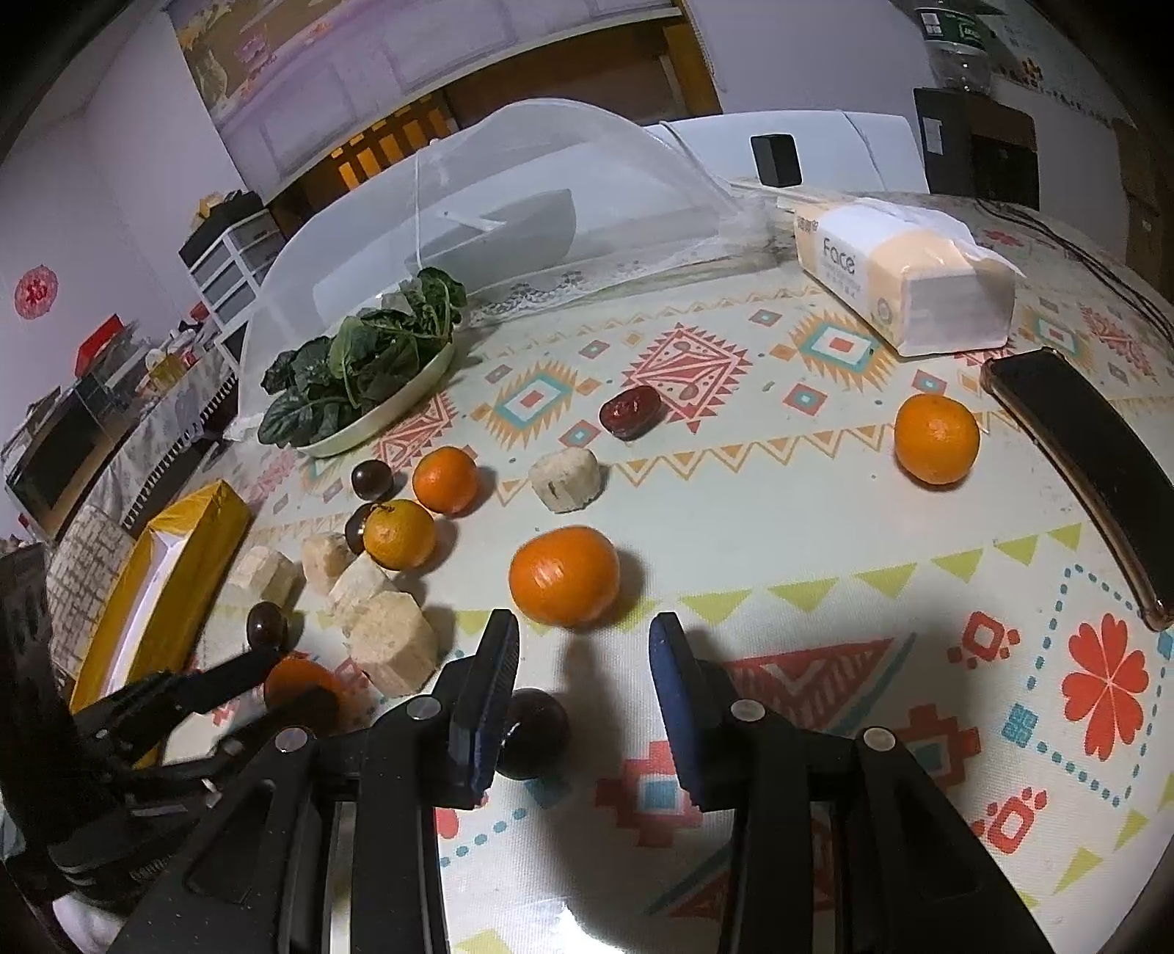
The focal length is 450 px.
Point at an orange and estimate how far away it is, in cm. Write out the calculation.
Pixel: (564, 577)
Endpoints: (513, 596), (618, 561)
Span in the image = sqrt((618 - 513)^2 + (596 - 561)^2) = 111 px
True span: about 3.4 cm
Distance = focal length * true span / span in the image = 450 * 3.4 / 111 = 13.8 cm
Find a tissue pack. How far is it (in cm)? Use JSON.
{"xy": [915, 273], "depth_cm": 14.5}
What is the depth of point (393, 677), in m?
0.14
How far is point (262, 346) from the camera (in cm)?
46.3
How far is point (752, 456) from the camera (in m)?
0.18
